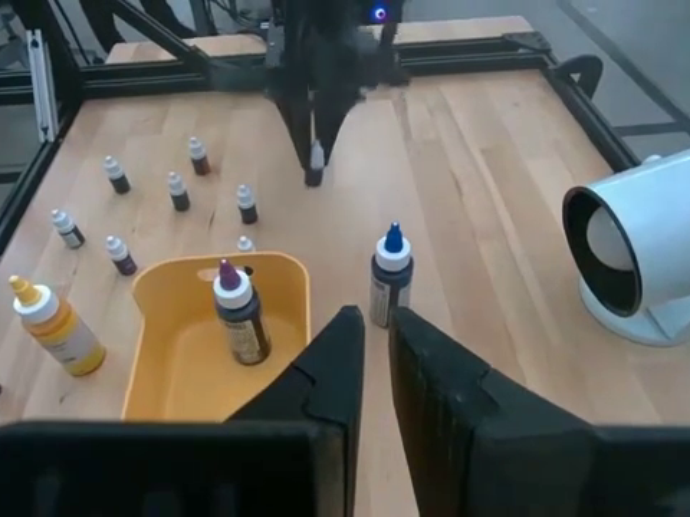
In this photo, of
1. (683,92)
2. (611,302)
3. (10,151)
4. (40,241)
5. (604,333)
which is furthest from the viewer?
(683,92)

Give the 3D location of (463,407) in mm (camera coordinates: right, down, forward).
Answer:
(16, 20, 65)

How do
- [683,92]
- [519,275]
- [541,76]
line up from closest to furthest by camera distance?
[519,275] < [541,76] < [683,92]

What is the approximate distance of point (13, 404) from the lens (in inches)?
15.28

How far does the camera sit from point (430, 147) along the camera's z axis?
611 millimetres

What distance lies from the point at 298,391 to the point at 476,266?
436mm

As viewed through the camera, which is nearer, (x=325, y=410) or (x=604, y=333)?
(x=325, y=410)

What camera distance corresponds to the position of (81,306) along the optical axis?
0.45 meters

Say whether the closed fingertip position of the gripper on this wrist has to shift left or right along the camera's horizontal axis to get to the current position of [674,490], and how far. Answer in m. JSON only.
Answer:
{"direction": "right", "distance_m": 0.018}

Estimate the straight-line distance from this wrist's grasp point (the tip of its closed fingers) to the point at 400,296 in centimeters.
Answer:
29.1

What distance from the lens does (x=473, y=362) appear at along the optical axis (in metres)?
0.08

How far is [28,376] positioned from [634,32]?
3.37 m

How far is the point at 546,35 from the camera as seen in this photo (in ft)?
9.03

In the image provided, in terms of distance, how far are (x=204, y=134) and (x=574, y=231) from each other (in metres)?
0.48

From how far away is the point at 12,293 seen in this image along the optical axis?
46.6 cm

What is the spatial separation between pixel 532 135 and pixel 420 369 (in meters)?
0.62

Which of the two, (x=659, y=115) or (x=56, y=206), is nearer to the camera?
(x=56, y=206)

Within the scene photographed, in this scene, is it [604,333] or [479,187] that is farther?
[479,187]

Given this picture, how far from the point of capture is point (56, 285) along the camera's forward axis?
0.47 metres

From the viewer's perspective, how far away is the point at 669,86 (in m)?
2.34

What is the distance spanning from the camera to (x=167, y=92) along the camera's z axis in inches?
28.21

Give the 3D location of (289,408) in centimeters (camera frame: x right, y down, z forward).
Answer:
(-0.7, 2.0, 6.2)

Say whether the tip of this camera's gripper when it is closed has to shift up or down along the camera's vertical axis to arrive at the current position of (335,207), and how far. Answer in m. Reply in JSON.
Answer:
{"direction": "up", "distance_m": 0.077}

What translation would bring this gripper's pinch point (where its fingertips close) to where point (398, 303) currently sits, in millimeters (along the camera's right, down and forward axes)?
(39, 21, 299)

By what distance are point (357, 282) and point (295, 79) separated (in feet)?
0.65

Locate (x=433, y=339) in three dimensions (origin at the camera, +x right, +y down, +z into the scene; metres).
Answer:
(0.016, 0.015, 0.088)

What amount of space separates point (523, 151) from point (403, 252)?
324 mm
